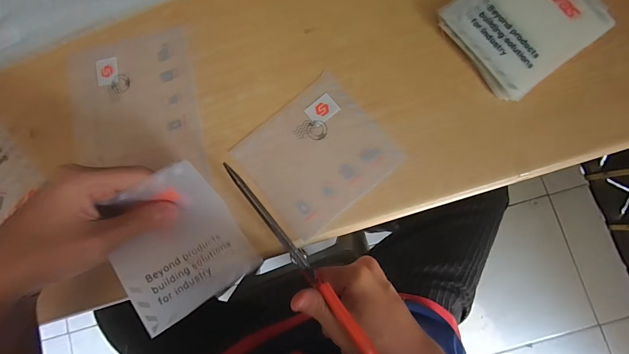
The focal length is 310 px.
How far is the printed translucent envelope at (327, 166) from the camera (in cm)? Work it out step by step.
Edge pixels: (276, 218), (383, 130)
Physical size ~ 12.7 cm
Size in pixels = sqrt((383 - 276)**2 + (218 - 130)**2) = 139 px
Distance from the camera = focal length * physical size / size in pixels = 310 * 12.7 / 139 = 28.3 cm
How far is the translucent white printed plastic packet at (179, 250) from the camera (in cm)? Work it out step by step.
Edge pixels: (120, 193), (195, 309)
Physical size ~ 10.7 cm
Size in pixels = sqrt((195 - 120)**2 + (309 - 193)**2) = 138 px
Distance from the camera = focal length * physical size / size in pixels = 310 * 10.7 / 138 = 24.0 cm
